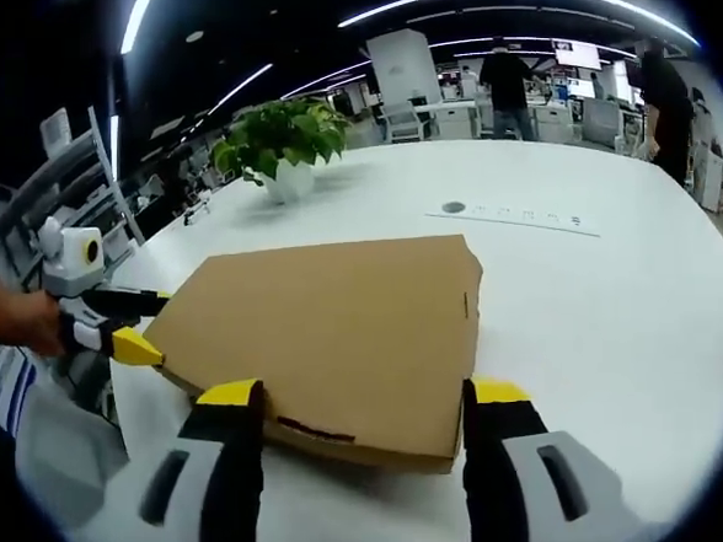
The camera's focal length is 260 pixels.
What is the distance between the camera and pixel (231, 89)?
Answer:
169.1 inches
what depth is pixel (485, 353) at
Answer:
7.8 inches
Depth of pixel (380, 66) from the viewer?
Answer:
168.1 inches
From where the camera is, is pixel (546, 401) the more distant one compared to pixel (414, 411)?
Answer:
Yes
